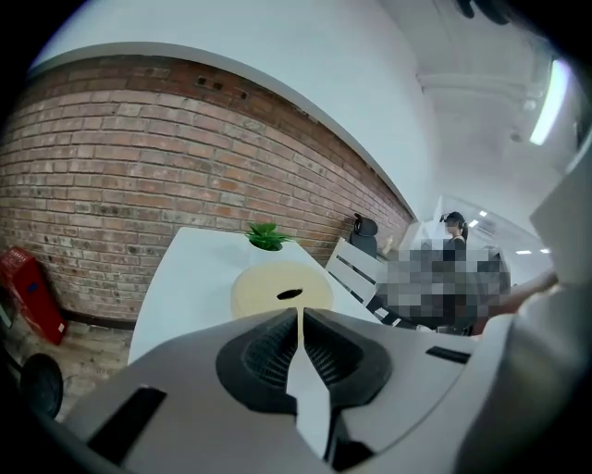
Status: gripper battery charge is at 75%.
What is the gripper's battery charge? The gripper's battery charge is 75%.
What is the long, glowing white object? A ceiling light
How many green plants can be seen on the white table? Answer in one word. One
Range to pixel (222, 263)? 0.424 metres
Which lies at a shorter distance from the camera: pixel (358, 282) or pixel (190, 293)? pixel (190, 293)
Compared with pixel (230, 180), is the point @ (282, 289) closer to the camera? yes
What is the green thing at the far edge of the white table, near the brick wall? It is a small plant with green leaves.
